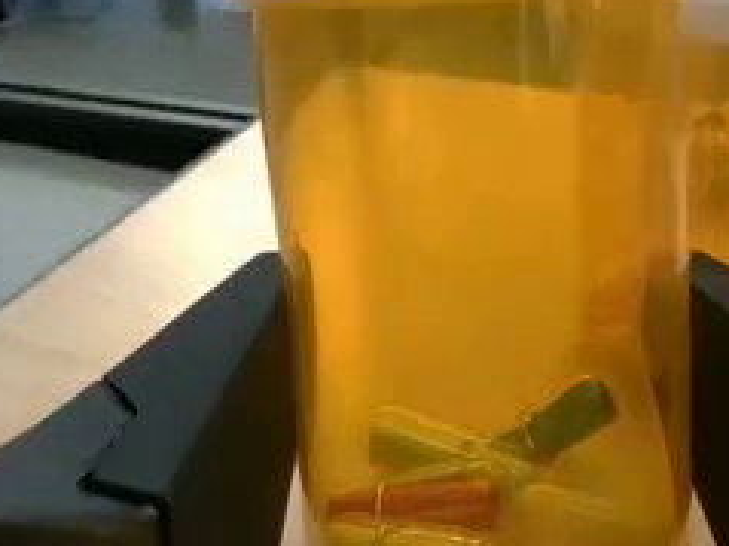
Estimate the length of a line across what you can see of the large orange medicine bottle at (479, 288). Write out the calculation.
True size ≈ 3.5 cm
Opposite edges: (288, 288), (684, 288)
Size in the image = 684 - 288 = 396 px
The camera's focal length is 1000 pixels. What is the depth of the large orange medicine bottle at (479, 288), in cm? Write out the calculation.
Distance = focal length * true size / size in the image = 1000 * 3.5 / 396 = 8.8 cm
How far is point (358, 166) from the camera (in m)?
0.083
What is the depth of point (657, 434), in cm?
8.6
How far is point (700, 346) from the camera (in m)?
0.093
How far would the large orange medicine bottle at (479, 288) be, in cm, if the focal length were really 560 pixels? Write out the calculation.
Distance = focal length * true size / size in the image = 560 * 3.5 / 396 = 4.9 cm
